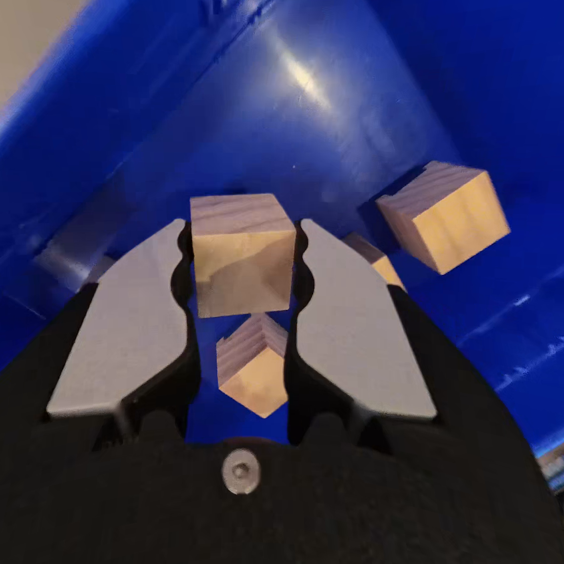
When the point at (225, 550) and the point at (387, 299) are compared by distance to the camera, the closer is the point at (225, 550).
The camera depth at the point at (288, 51) is 14.7 centimeters.
As far as I can tell, the point at (465, 408) is 7.0 centimeters from the camera.
